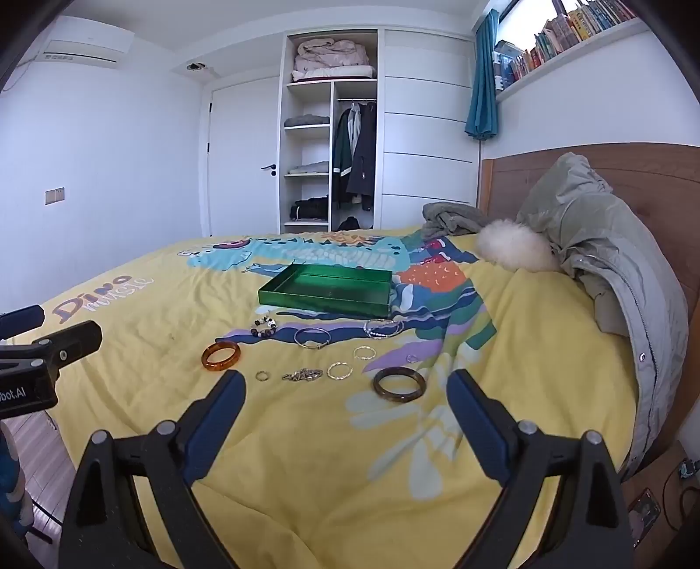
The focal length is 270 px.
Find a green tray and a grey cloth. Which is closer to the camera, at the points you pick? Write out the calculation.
Green tray: at (309, 287), depth ≈ 71.9 cm
Grey cloth: at (446, 218), depth ≈ 101.5 cm
Depths: 71.9 < 101.5
Closer: green tray
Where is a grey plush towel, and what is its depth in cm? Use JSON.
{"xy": [307, 119], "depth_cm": 169.0}
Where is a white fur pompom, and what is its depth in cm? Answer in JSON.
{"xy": [509, 244], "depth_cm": 56.7}
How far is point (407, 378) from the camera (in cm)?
38.2
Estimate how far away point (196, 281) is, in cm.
73.5
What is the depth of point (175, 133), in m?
1.871
